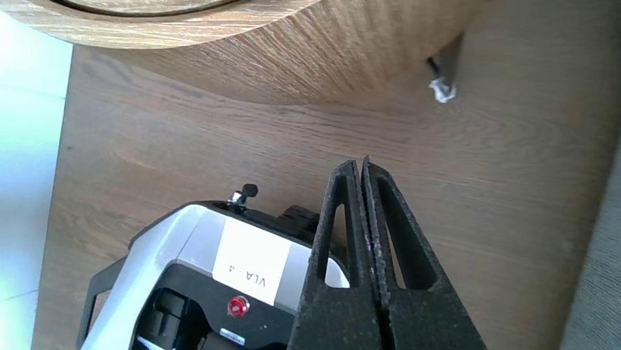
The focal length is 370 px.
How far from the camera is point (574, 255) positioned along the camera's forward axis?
57.9 centimetres

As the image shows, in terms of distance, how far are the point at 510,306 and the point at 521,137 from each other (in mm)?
292

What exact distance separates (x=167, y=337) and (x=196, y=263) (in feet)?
0.581

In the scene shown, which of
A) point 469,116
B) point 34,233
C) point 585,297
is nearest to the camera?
point 585,297

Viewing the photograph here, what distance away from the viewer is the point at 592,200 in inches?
22.54

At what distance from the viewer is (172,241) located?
59.4 cm

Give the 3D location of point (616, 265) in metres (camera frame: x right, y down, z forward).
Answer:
(0.388, 0.115, 0.449)

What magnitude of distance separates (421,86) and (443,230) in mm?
269

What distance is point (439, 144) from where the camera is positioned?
0.664 m

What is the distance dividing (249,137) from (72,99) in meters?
0.537

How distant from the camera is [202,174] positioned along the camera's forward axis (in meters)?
0.839

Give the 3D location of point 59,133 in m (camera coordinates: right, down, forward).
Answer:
(-0.644, -0.106, 0.958)

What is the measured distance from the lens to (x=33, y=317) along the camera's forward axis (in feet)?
3.433

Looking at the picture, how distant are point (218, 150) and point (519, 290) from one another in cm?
65.3

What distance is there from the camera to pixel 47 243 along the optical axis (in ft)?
3.343

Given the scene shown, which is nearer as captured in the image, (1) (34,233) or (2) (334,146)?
(2) (334,146)

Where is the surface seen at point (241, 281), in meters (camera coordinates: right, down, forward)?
(-0.103, 0.160, 0.549)

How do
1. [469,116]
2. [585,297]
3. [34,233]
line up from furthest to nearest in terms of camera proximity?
[34,233] > [469,116] > [585,297]

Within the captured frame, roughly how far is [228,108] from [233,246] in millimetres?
379

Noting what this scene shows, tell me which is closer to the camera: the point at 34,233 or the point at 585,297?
the point at 585,297

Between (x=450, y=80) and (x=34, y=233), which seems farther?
(x=34, y=233)

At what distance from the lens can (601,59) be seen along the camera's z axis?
0.587 metres

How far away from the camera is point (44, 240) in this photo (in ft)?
3.362
